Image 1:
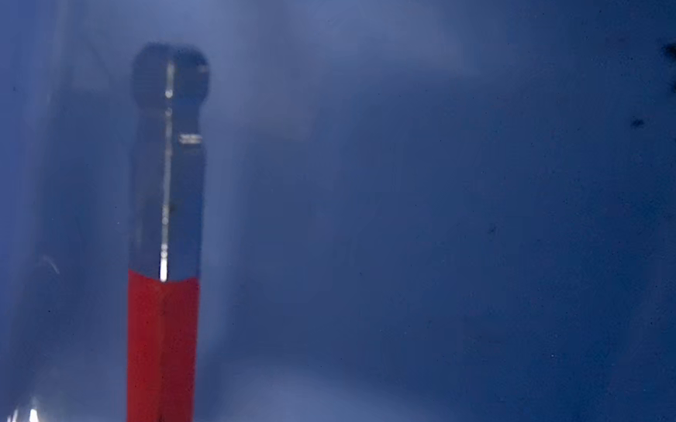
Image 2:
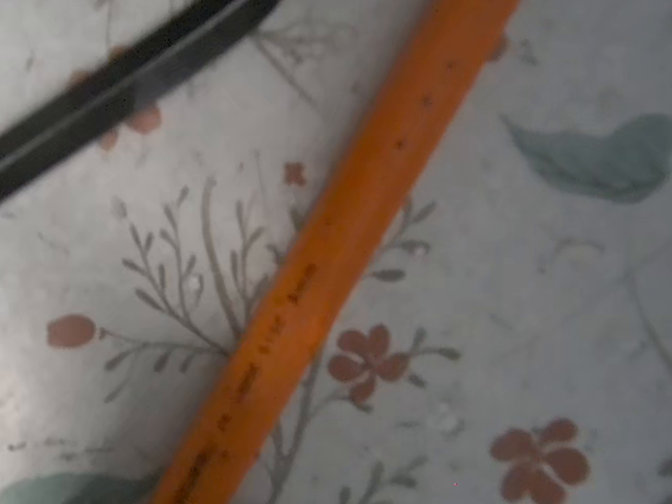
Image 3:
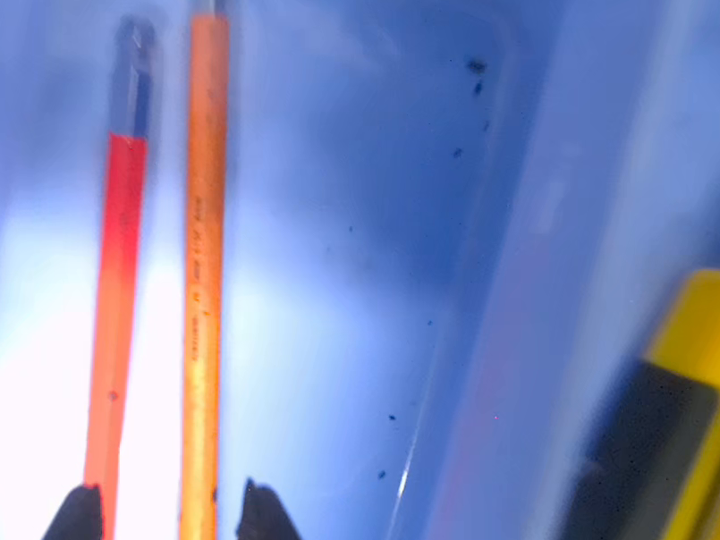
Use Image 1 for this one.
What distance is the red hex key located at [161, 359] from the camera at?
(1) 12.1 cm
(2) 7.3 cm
2
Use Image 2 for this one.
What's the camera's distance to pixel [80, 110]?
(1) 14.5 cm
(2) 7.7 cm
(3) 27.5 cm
2
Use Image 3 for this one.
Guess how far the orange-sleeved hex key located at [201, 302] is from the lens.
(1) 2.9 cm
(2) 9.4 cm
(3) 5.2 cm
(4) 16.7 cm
4
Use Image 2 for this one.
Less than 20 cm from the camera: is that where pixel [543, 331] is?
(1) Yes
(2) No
1
